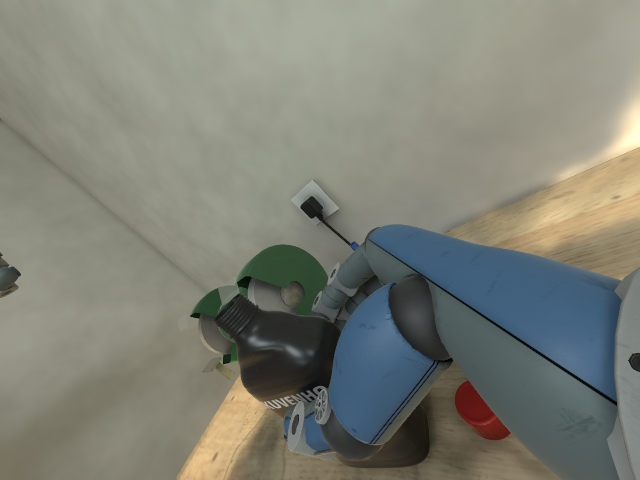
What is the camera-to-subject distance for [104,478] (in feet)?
2.25

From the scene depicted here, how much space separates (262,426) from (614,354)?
517mm

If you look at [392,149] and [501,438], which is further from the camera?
[392,149]

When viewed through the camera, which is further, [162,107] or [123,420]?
[123,420]

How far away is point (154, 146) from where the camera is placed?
64.8 cm

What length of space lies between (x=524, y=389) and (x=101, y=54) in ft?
2.74

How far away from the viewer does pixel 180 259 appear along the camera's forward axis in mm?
977

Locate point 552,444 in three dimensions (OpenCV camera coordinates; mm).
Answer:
(58, 51, 62)

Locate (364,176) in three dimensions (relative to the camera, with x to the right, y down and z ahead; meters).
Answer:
(0.085, -0.122, 0.476)

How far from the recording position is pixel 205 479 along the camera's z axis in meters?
0.44

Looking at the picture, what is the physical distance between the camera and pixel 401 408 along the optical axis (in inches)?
4.40

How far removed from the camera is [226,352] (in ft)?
1.97

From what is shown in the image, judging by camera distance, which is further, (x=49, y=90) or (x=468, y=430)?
(x=49, y=90)

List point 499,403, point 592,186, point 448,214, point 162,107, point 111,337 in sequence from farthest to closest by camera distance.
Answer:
point 111,337 → point 162,107 → point 448,214 → point 592,186 → point 499,403

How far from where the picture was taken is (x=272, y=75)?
42.9 cm

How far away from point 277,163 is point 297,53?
0.656 feet

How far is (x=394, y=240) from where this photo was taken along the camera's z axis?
15.2 cm

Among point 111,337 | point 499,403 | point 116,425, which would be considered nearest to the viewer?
point 499,403

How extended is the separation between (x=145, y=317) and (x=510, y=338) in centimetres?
109.1

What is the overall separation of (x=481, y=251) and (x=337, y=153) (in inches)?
16.10

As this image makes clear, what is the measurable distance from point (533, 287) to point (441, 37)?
0.38 m

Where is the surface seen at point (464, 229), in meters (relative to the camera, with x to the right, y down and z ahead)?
(0.255, -0.019, 0.438)

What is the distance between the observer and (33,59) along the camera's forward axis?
0.63m
